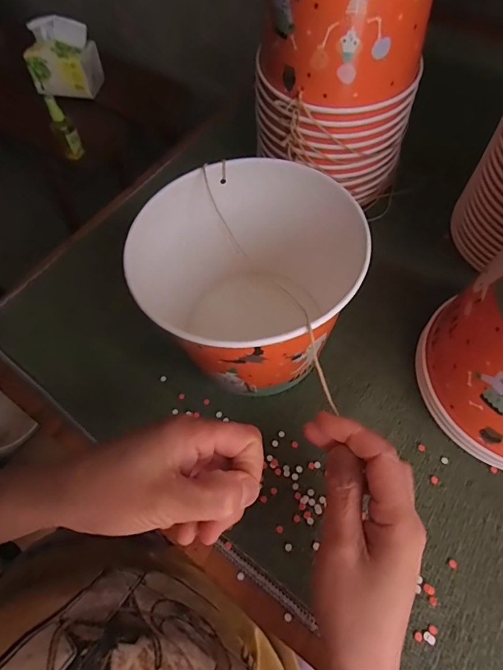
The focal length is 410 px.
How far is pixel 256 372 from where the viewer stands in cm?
31.1

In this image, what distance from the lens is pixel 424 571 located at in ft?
0.99

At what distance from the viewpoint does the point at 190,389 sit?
1.234 feet

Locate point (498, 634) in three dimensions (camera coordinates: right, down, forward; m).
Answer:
(0.169, 0.205, 0.280)

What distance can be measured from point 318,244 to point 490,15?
620mm

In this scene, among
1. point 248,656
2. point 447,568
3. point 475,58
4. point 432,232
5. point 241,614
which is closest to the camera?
point 447,568

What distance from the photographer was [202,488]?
209 mm

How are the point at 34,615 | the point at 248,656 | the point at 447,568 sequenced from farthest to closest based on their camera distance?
the point at 248,656 > the point at 447,568 > the point at 34,615

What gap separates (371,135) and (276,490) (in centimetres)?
34.4

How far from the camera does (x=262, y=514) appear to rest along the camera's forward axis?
32.6cm

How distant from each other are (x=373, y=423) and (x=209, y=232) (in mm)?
221

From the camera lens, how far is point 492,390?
282 millimetres

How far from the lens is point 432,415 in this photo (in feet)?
1.16

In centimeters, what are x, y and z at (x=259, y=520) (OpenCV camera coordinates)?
(0.6, 14.7, 32.4)

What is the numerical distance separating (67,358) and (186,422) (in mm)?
374

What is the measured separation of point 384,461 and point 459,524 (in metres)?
0.14

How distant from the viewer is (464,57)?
70.1 cm

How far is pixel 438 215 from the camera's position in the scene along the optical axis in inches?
17.61

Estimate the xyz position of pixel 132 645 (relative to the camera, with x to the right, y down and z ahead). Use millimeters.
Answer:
(-74, 194, 255)

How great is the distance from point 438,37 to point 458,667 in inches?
34.07

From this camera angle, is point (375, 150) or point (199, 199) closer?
point (199, 199)

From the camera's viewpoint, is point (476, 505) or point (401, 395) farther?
point (401, 395)

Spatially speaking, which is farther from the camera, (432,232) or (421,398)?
(432,232)
